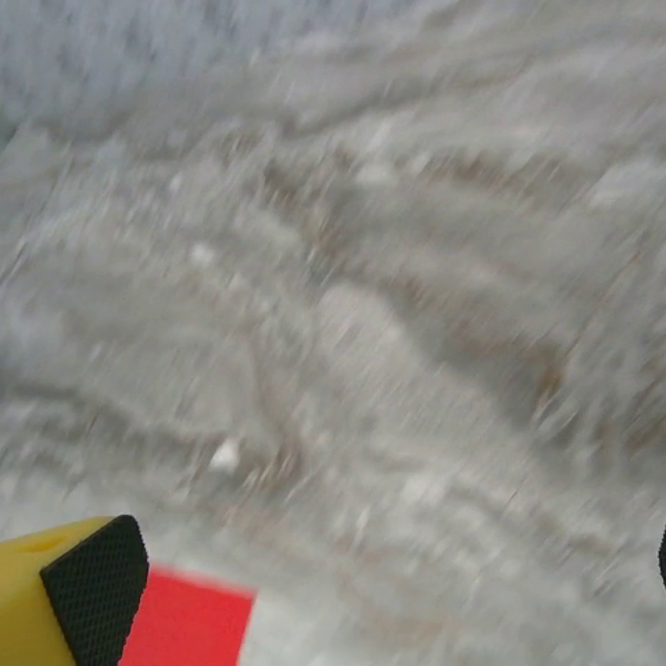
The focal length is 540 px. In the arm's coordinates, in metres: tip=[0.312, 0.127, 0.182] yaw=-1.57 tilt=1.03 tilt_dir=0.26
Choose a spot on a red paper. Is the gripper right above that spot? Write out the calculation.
Red paper: at (190, 623)
Going straight down, the gripper lands at: (563, 604)
Gap right in the picture ≈ -0.198 m
Gap up in the picture ≈ -0.002 m
Picture right, in the arm's axes = (cos(yaw), sin(yaw)) = (cos(-1.57), sin(-1.57)) = (0.001, -1.000)
Picture up, in the arm's axes = (-sin(yaw), cos(yaw)) = (1.000, 0.001)
Move = gap right × picture right + gap up × picture up = -0.198 × (0.001, -1.000) + (-0.002) × (1.000, 0.001) = (-0.002, 0.198) m
Goal = tip + move = (0.312, 0.127) + (-0.002, 0.198) = (0.310, 0.325) m
Length of the move = √((-0.002)² + 0.198²) = 0.198 m
Lined up (within 0.02 m)? 0.198 ≥ 0.02, so no
